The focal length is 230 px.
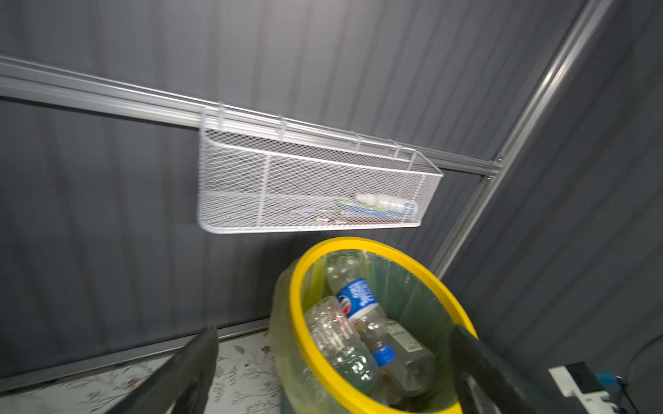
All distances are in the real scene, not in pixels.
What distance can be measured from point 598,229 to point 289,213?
701 mm

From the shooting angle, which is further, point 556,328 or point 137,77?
point 556,328

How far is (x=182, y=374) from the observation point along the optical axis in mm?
73

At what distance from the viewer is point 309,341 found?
9.96 inches

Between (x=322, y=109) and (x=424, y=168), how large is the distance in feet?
0.761

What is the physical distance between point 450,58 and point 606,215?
0.487 metres

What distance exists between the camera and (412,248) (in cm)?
76.0

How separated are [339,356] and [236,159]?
279 millimetres

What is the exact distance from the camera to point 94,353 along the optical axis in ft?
1.478

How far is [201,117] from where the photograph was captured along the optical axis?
0.938 feet

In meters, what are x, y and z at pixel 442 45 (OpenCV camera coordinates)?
(0.202, -0.278, 0.427)

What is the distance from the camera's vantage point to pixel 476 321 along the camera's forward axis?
76.7 cm

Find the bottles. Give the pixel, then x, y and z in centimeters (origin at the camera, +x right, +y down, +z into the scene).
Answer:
[354,297], at (3.8, 14.0, 38.5)

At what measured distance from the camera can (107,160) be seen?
30.8cm

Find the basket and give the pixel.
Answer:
(304,194)

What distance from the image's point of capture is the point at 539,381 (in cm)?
62.1

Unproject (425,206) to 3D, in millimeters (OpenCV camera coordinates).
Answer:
(183, -1, 454)

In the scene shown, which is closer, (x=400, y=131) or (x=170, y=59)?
(x=170, y=59)

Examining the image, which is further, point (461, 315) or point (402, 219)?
point (402, 219)
